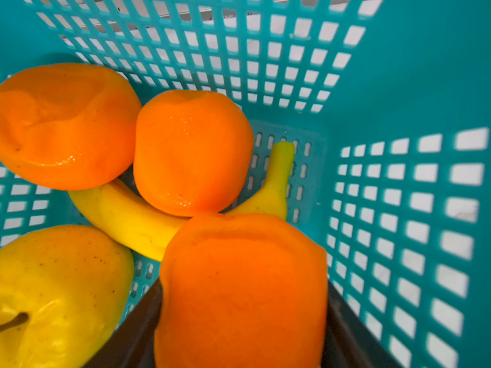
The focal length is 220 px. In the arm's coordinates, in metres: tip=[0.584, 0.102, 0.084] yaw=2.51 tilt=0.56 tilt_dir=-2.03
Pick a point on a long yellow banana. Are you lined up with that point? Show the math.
Long yellow banana: at (122, 213)
Where the gripper would land: (236, 286)
Error right in the picture ~ -0.071 m
Error up in the picture ~ 0.025 m
Picture right, in the arm's axes = (cos(yaw), sin(yaw)) = (cos(2.51), sin(2.51)) = (-0.807, 0.590)
Picture up, in the arm's axes = (-sin(yaw), cos(yaw)) = (-0.590, -0.807)
Move = error right * picture right + error up * picture up = -0.071 * (-0.807, 0.590) + 0.025 * (-0.590, -0.807) = (0.043, -0.062) m
Goal = tip + move = (0.584, 0.102) + (0.043, -0.062) = (0.627, 0.040) m
Length of the move = sqrt(0.043**2 + (-0.062)**2) = 0.075 m
Lined up (within 0.02 m)? 0.075 >= 0.02, so no
